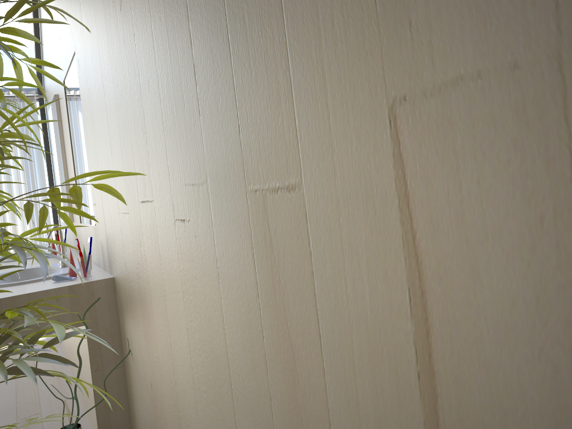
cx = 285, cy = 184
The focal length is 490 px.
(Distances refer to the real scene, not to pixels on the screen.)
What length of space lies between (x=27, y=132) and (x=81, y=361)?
9.79ft

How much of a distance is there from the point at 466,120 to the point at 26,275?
2768 mm

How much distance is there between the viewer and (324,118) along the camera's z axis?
0.60 meters

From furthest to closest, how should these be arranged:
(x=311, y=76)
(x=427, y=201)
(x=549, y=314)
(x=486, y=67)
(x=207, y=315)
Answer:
1. (x=207, y=315)
2. (x=311, y=76)
3. (x=427, y=201)
4. (x=486, y=67)
5. (x=549, y=314)

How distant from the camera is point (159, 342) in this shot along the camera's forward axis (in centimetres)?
150

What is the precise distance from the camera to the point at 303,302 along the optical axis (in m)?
0.70

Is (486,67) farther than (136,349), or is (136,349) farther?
(136,349)

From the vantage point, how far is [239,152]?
831 millimetres

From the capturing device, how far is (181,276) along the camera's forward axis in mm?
1212

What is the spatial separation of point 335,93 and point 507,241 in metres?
0.26

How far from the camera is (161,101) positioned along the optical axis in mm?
1203

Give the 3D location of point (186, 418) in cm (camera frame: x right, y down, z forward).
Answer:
(-26, 62, 131)

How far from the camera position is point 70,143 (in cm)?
299

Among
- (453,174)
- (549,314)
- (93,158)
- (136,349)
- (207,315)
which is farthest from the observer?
(93,158)

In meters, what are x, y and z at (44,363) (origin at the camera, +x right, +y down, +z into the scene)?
(-1.72, 1.27, 3.51)

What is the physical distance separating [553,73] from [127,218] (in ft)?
5.15

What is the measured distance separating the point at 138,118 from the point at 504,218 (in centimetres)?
122

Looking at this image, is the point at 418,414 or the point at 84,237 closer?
the point at 418,414

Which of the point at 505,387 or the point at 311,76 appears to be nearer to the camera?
the point at 505,387

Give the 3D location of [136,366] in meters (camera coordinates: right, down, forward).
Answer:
(-0.57, 0.69, 1.88)

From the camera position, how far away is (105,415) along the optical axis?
81.3 inches

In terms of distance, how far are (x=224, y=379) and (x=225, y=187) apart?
411 mm

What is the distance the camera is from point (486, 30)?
1.29 ft
